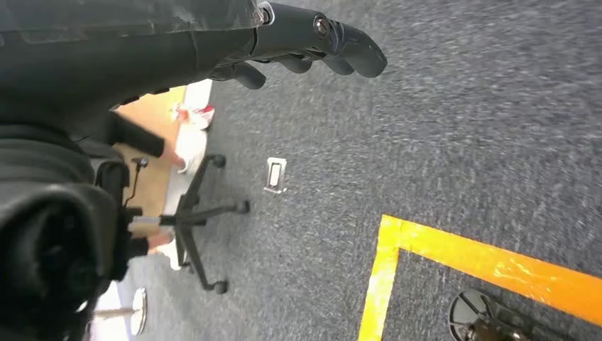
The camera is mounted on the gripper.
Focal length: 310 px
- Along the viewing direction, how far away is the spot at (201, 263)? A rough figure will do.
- 165 cm
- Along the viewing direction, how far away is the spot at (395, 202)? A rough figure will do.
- 69 cm
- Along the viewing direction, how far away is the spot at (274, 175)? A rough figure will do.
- 116 cm
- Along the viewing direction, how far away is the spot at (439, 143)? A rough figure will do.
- 61 cm
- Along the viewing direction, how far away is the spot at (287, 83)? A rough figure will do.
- 114 cm
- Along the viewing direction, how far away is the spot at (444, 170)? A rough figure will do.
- 60 cm
